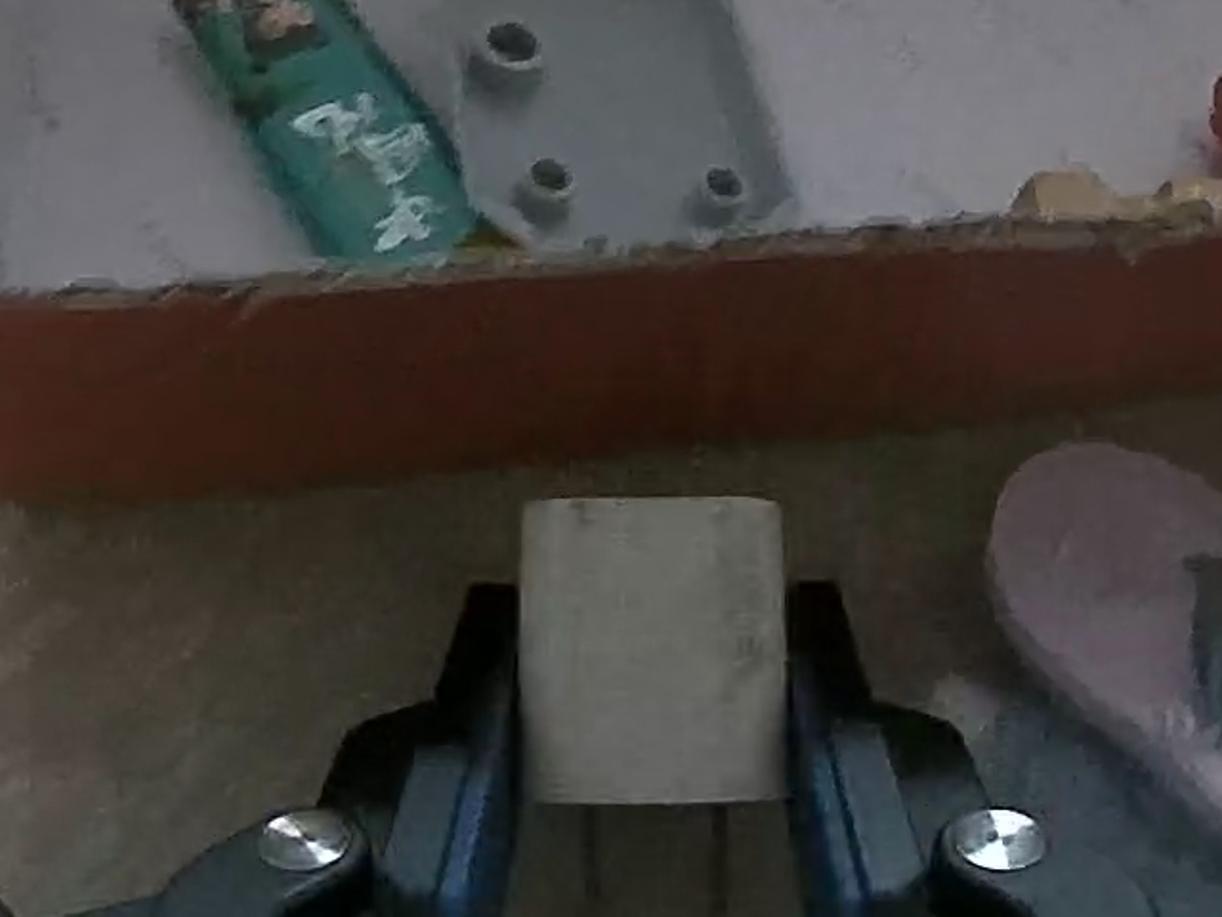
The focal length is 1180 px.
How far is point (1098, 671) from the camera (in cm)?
11.9
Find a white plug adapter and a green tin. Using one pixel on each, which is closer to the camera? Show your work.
White plug adapter: at (652, 644), depth ≈ 10.4 cm
Green tin: at (327, 113), depth ≈ 15.1 cm
Compare the depths: 10.4 < 15.1
Closer: white plug adapter
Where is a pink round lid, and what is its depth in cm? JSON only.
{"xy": [1096, 583], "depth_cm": 12.5}
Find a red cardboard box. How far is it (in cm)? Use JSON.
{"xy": [659, 352], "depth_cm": 11.5}
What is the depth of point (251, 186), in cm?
15.6
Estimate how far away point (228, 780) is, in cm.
12.1
